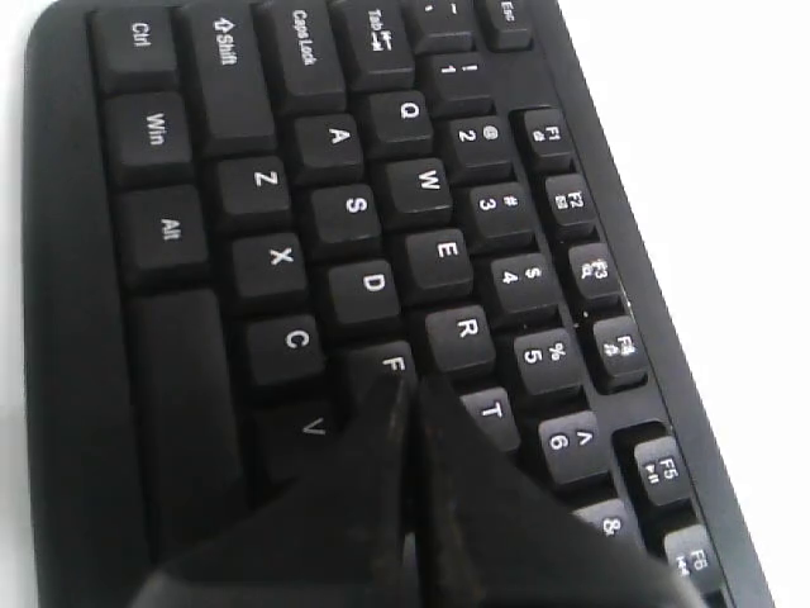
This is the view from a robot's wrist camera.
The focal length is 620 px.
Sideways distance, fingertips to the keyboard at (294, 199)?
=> left 2.7 cm
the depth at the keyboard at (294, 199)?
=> 14.4 cm
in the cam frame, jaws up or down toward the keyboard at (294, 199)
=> up
